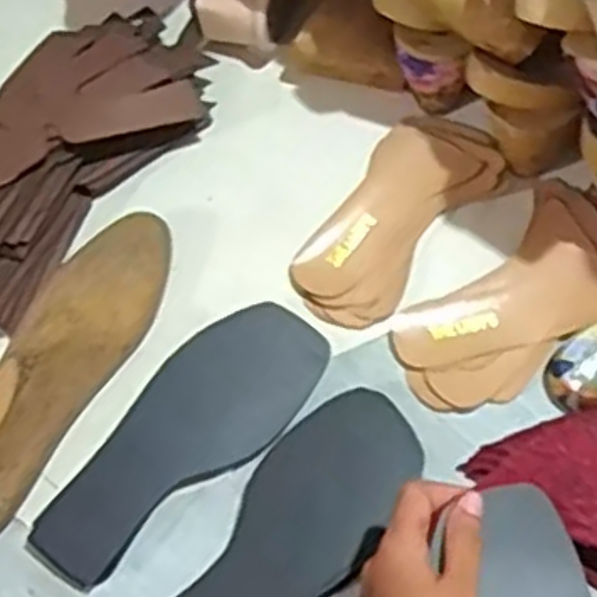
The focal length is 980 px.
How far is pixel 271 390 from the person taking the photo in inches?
25.61

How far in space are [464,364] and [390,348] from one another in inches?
1.99

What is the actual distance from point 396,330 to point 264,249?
11.1 centimetres

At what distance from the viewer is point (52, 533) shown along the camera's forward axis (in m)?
0.627

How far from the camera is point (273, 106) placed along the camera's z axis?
0.758 m

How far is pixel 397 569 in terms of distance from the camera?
492 mm

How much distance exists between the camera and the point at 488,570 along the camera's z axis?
1.686 ft

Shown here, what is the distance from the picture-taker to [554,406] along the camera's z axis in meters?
0.659

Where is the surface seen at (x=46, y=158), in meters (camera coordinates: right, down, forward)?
(-0.173, -0.097, 0.670)

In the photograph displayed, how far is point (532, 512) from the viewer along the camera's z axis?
0.522 meters

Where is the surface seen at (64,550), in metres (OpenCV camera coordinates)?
(-0.142, 0.152, 0.624)

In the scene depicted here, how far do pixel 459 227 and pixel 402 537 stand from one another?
266 mm

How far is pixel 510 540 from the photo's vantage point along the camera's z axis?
0.517 meters

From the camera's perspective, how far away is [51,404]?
24.27 inches

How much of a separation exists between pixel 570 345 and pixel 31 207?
37.6 centimetres

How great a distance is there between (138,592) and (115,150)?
295mm

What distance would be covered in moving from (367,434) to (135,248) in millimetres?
198

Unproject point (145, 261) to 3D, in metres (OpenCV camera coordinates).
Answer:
(-0.104, -0.026, 0.671)
